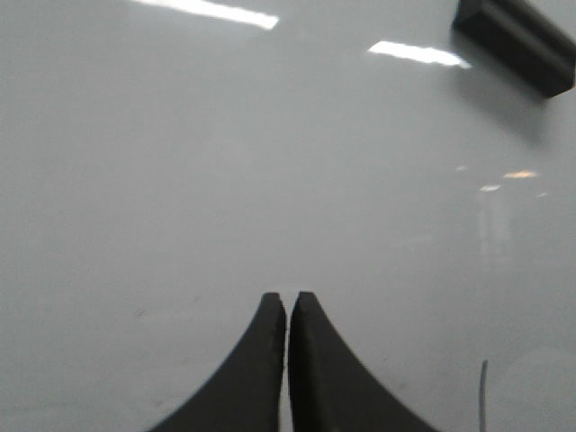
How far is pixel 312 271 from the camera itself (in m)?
0.286

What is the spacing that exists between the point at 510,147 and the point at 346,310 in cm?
20.8

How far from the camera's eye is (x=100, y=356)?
230 millimetres

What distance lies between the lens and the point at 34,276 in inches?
8.89

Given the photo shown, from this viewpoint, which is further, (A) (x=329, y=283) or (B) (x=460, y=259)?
(B) (x=460, y=259)

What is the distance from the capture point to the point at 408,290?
1.032ft

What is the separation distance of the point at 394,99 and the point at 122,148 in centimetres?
19.8

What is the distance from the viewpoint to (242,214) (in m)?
0.274

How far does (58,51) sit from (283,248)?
0.170 meters

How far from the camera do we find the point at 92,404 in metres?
0.226

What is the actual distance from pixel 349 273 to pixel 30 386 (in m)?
0.189

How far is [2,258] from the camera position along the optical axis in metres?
0.221

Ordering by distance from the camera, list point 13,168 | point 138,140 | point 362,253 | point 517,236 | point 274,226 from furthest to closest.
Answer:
point 517,236 > point 362,253 > point 274,226 > point 138,140 > point 13,168

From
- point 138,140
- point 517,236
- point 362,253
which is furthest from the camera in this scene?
point 517,236

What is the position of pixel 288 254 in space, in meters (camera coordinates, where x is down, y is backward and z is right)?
(0.036, -0.280, 0.000)

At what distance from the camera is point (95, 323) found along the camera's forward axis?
23.2cm

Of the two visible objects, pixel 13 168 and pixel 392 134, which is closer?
pixel 13 168

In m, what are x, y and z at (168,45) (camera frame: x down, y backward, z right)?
(-0.093, -0.271, -0.073)

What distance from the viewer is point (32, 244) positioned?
8.97 inches

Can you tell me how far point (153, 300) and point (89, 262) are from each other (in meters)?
0.039

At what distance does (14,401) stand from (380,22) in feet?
1.087

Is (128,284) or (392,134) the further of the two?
(392,134)

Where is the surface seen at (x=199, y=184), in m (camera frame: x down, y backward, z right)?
(-0.008, -0.266, -0.054)
